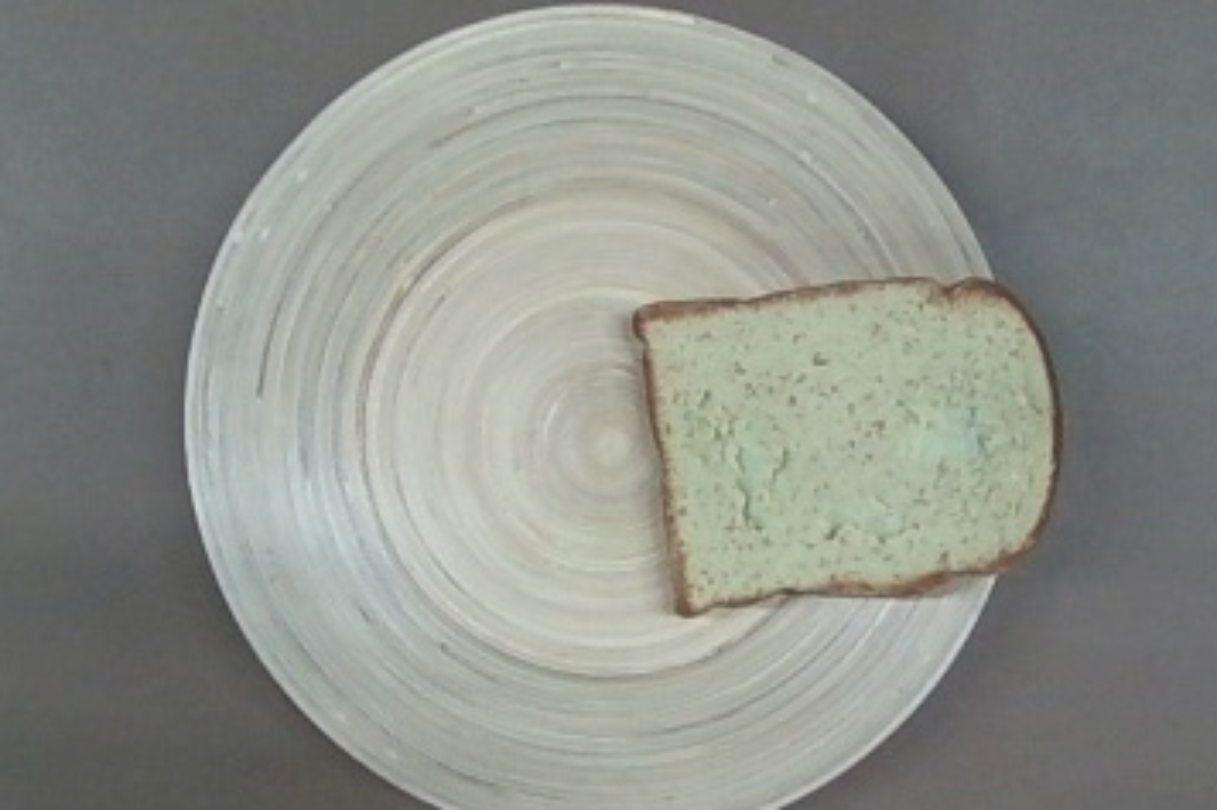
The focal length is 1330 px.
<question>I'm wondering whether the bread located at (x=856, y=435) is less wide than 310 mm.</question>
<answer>yes</answer>
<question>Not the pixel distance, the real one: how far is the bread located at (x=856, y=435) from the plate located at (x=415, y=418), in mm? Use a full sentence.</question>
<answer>The vector from the bread located at (x=856, y=435) to the plate located at (x=415, y=418) has a length of 168 mm.</answer>
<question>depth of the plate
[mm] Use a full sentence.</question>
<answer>The z-distance from the camera to the plate is 511 mm.</answer>
